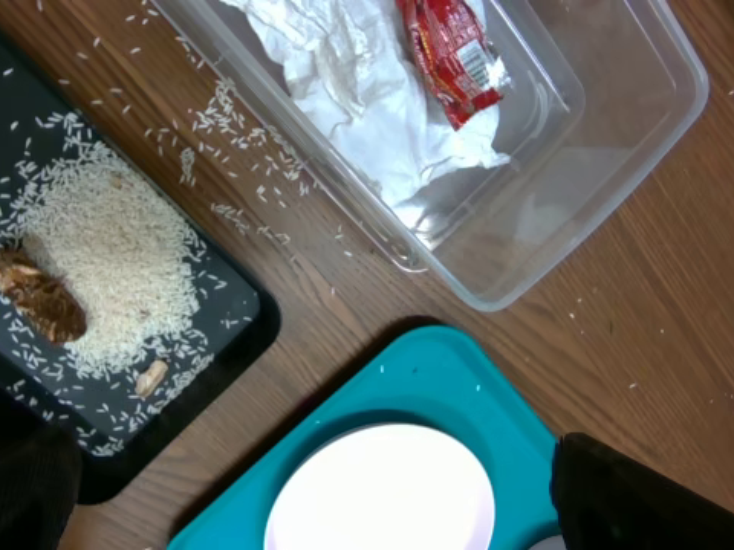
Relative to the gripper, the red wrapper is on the right.
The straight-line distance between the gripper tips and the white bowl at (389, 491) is 335 millimetres.
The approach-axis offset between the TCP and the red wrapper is 281 millimetres.
